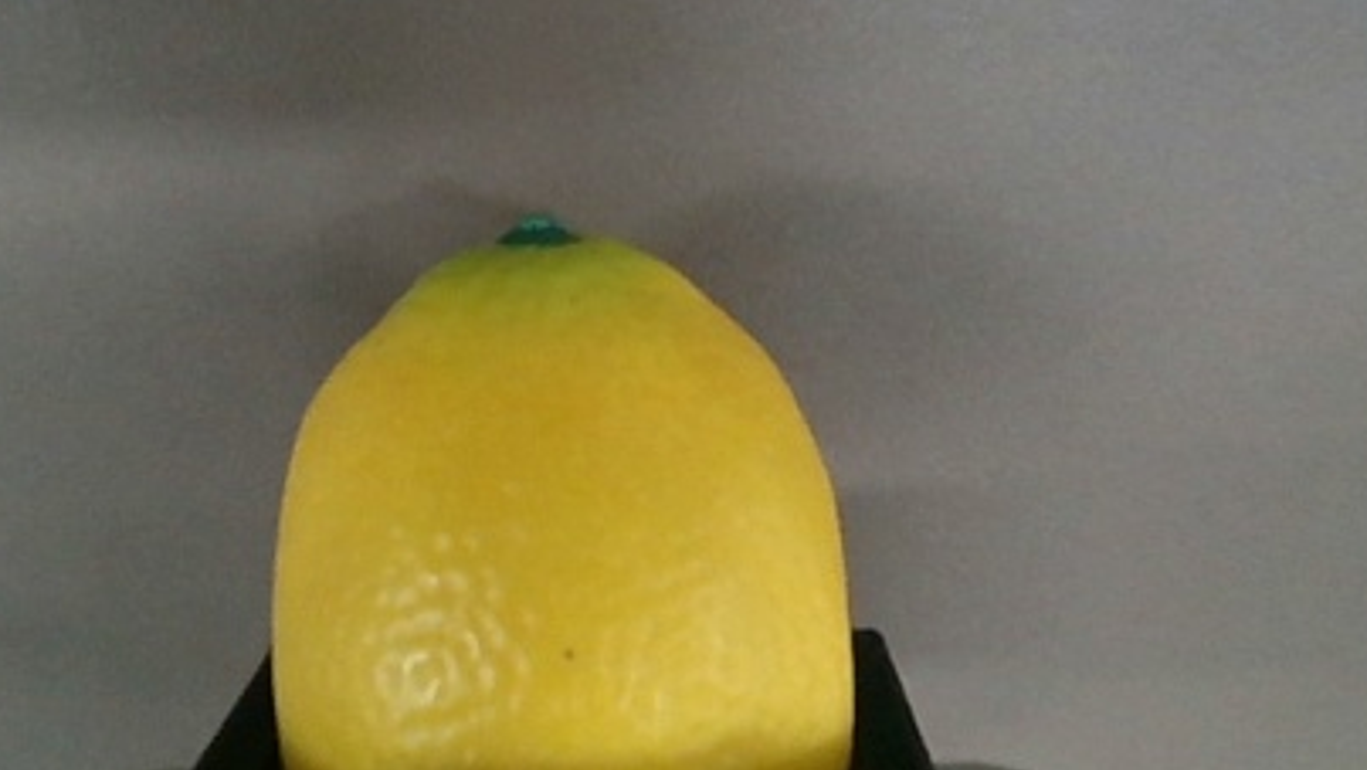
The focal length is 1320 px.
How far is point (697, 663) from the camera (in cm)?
11.7
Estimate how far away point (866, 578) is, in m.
0.18
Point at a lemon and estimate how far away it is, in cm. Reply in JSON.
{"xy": [564, 673], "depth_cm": 11.4}
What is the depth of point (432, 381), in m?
0.13
